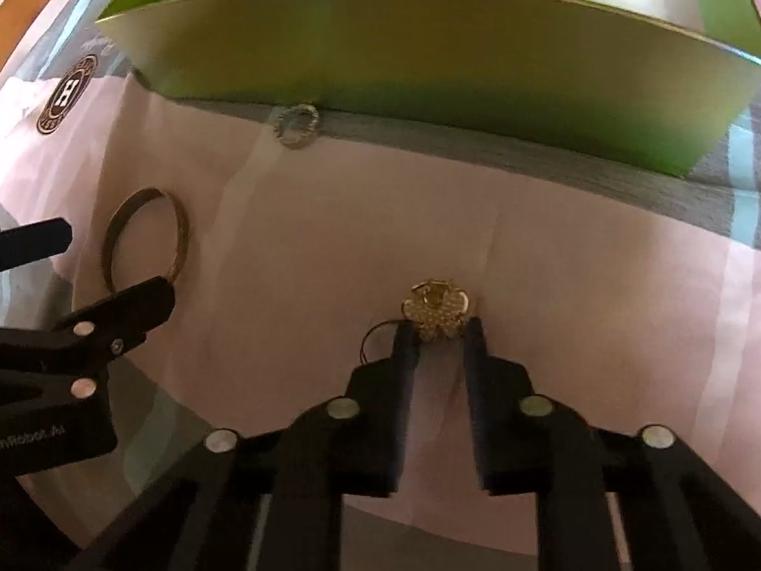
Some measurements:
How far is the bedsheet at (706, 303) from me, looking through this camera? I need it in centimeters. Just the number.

12.5

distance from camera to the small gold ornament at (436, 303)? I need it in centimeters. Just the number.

13.1

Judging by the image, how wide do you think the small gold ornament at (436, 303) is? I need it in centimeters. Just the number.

2.1

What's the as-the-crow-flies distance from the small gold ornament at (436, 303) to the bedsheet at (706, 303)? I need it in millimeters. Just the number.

102

